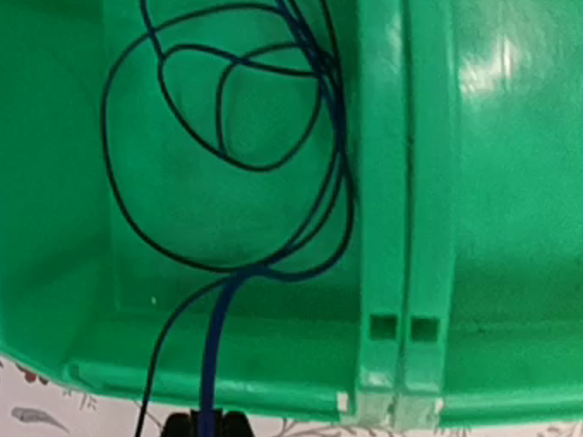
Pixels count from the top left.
Q: Which of the spot at <542, 119> or the green bin at <390, 113> is the shorter distance from the camera? (Use 'none' if it's out of view.)
A: The green bin at <390, 113>
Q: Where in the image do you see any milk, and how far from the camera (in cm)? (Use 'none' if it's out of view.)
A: none
